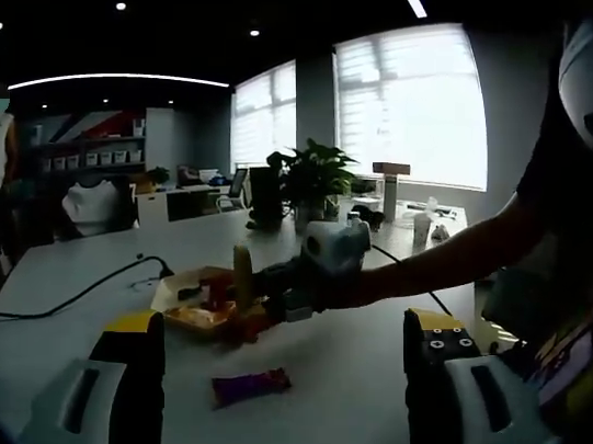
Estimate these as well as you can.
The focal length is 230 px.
viewer distance to the point at (x=296, y=114) = 2849 mm
estimated depth of the potted plant @ (x=311, y=177) = 883 mm
depth offset the point at (x=264, y=361) relative to the purple wrapped snack @ (x=251, y=386) = 59 mm
distance camera to the tray @ (x=191, y=314) = 308 mm
